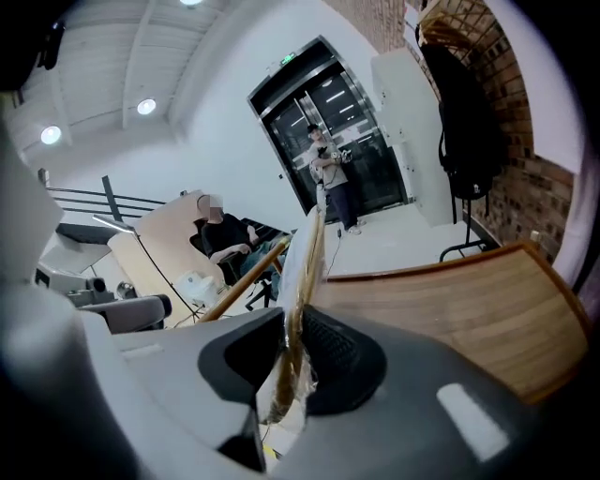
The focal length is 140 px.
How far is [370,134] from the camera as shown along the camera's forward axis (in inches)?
75.43

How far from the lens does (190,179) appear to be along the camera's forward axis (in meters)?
3.632

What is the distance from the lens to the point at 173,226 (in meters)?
1.924

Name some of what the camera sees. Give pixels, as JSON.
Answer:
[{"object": "shelf board", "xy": [451, 301]}, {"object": "slipper", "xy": [305, 262]}]

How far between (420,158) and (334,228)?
186.2 centimetres

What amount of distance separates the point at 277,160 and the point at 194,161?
3267mm

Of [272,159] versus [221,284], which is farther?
[272,159]

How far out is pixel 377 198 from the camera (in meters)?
2.368

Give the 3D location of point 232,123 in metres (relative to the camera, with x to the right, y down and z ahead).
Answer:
(-1.509, -2.664, 2.651)

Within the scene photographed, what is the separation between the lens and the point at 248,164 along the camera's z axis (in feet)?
10.043

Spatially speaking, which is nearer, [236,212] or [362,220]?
[362,220]

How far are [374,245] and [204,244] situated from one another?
6.184 ft

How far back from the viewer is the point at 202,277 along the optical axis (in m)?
2.131

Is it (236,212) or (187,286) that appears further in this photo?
(236,212)

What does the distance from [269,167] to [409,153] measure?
2.573 metres

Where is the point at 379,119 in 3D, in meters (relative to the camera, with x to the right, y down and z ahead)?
(0.905, -1.289, 1.171)

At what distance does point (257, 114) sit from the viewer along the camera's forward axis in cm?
237.1

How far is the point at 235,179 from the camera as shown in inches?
134.82
